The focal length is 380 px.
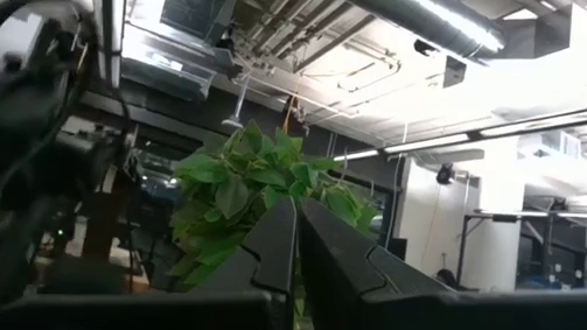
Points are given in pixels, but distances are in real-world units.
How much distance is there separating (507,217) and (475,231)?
399 millimetres

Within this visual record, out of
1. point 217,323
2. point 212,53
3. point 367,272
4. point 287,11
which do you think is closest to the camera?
point 217,323

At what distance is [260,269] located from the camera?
66mm

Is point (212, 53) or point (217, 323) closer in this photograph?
point (217, 323)

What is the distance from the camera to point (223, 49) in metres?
3.925

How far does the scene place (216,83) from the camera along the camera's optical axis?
498.2 cm

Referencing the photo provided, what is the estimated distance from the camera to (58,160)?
0.256m

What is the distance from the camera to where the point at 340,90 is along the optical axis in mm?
4562

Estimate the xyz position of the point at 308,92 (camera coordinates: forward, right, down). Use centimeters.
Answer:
(475.0, 18.5, -90.5)

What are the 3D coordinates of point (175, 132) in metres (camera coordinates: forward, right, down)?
(4.805, -1.516, -0.421)

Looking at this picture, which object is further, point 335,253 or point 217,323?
point 335,253

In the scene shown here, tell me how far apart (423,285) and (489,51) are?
324.4 centimetres

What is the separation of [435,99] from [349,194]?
4188 mm

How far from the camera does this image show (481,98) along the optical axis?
3.769m

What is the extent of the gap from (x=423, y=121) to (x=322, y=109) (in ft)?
4.065

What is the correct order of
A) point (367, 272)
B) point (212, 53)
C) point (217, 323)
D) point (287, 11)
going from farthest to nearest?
point (212, 53)
point (287, 11)
point (367, 272)
point (217, 323)

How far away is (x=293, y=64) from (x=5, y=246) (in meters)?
4.202

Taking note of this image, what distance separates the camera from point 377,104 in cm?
461.2

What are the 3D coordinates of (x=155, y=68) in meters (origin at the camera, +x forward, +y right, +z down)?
(4.435, -1.655, -1.164)

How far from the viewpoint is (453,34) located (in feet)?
8.754

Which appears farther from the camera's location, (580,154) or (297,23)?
(580,154)

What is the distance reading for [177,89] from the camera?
4642 millimetres
